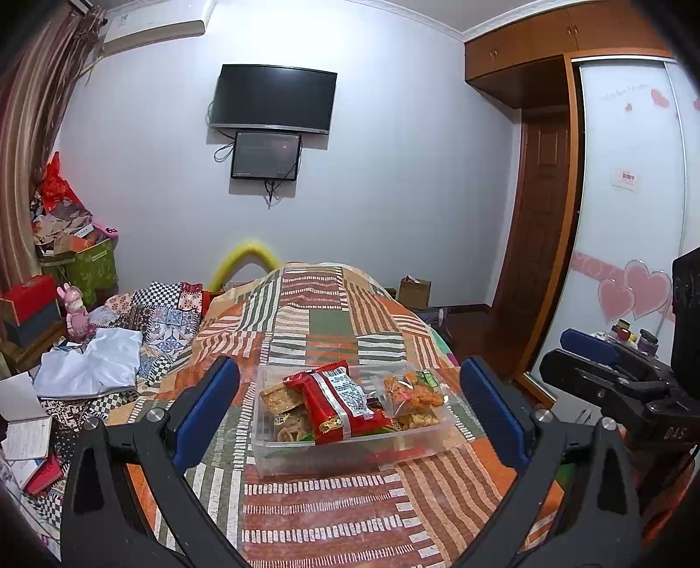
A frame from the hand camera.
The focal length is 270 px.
I need to know: is pixel x=446, y=210 nearer the camera than pixel x=362, y=161 is? Return JSON.
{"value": false}
Pixel x=265, y=246 or pixel x=463, y=307: which one is farther away from the camera? Return JSON.
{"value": "pixel x=463, y=307"}
How far apart are pixel x=362, y=161 and pixel x=265, y=246 in real space, point to point? Measure in m. Return JSON.
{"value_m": 0.83}
Using depth, how far is pixel x=302, y=466 from pixel x=463, y=307? Measure in m. Return JSON.
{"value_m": 2.36}
